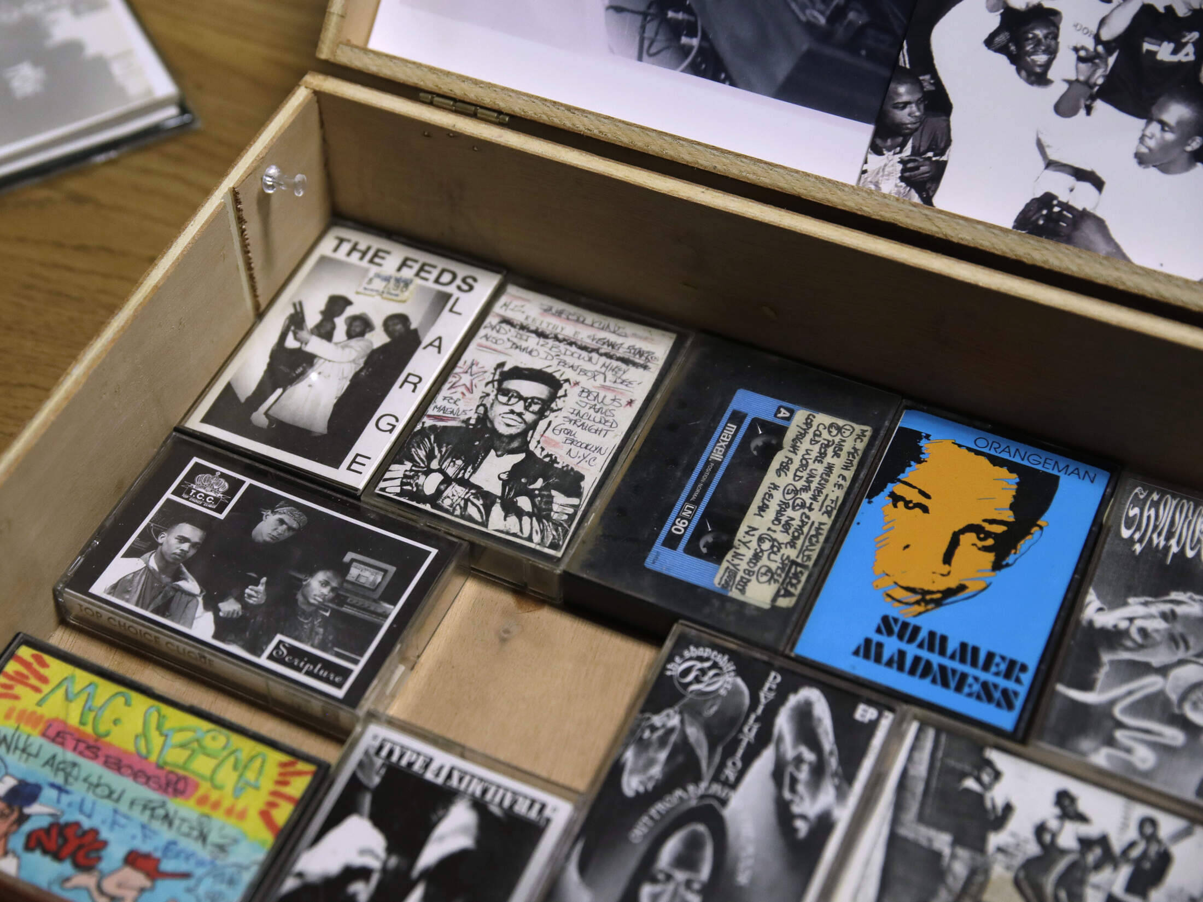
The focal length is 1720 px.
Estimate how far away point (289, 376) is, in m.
0.53
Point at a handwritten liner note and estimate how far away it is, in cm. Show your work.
Position in the image: (793, 510)
Endpoints: (746, 602), (839, 420)
Size in pixels = √((839 - 746)² + (602 - 420)²) = 204 px
Real size ≈ 5.9 cm
Distance = focal length · real size / size in pixels = 1720 · 5.9 / 204 = 49.7 cm
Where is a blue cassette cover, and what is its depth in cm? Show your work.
Position in the image: (957, 569)
Endpoints: (889, 687), (1027, 444)
Size in pixels = √((1027 - 889)² + (687 - 444)²) = 279 px
Real size ≈ 7.9 cm
Distance = focal length · real size / size in pixels = 1720 · 7.9 / 279 = 48.7 cm
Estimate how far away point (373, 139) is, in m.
0.54
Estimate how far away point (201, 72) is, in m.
0.63
